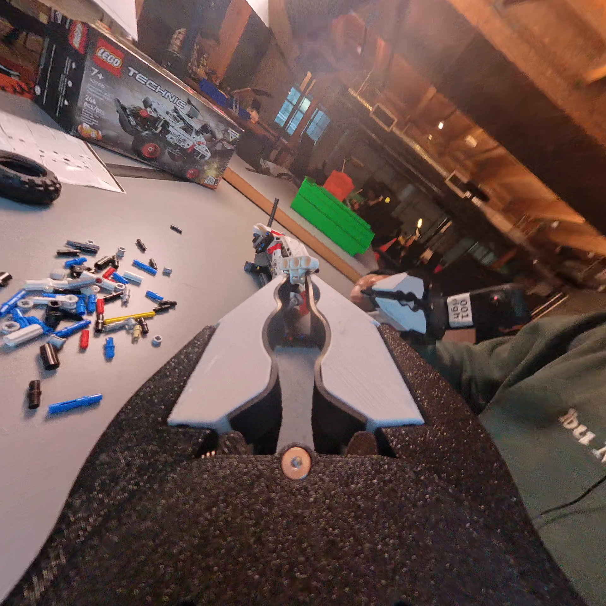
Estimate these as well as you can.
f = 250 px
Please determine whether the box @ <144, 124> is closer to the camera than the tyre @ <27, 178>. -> nope
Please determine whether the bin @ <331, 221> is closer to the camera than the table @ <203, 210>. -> nope
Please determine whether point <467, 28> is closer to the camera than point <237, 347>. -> nope
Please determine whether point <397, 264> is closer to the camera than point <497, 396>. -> nope
